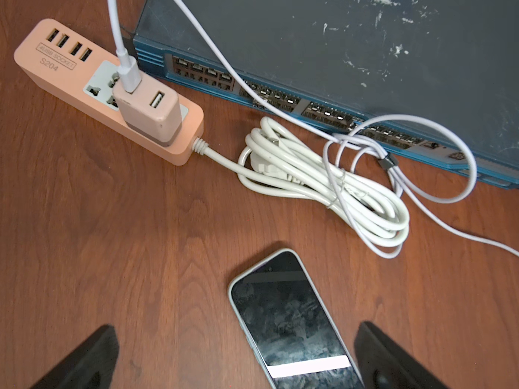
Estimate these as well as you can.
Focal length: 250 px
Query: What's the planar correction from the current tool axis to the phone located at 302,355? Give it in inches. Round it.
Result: Shift 2 in to the right and 5 in down.
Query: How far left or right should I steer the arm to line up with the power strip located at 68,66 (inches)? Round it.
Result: That's 6 in to the left.
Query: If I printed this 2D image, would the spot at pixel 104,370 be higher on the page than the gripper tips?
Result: No.
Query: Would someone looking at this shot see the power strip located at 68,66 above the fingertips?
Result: Yes.
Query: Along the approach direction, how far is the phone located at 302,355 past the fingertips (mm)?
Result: 72 mm forward.
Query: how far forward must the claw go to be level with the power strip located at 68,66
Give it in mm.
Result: About 169 mm, forward only.
